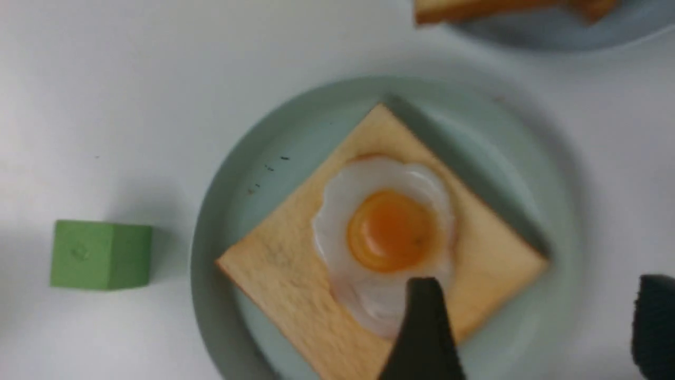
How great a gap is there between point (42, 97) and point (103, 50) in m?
0.047

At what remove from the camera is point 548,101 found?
0.783 ft

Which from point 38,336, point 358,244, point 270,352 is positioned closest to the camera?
point 358,244

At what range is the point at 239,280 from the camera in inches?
9.38

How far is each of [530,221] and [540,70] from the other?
75 mm

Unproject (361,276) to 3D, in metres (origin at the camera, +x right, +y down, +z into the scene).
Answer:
(0.006, 0.036, 0.223)

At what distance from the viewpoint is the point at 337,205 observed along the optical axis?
227mm

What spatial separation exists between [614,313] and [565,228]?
0.053 metres

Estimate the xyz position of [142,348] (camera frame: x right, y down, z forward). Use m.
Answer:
(-0.113, 0.083, 0.266)

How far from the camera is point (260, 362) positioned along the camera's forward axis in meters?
0.251

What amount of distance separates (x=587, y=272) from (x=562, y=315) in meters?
0.025

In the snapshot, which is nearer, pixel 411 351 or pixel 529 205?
pixel 411 351

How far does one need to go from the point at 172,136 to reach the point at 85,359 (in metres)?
0.135

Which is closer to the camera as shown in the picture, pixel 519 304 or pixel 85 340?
pixel 519 304

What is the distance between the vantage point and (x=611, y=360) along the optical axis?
233 millimetres

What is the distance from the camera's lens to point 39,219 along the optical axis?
28.0 centimetres

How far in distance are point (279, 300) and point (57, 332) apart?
0.141m

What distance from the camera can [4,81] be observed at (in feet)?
0.950

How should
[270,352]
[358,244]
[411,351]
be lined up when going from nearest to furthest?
[411,351]
[358,244]
[270,352]

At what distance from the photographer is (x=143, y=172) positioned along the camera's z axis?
27.2cm

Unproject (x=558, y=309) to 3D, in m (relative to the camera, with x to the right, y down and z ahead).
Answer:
(0.100, 0.053, 0.228)

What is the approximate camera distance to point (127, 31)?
0.277m
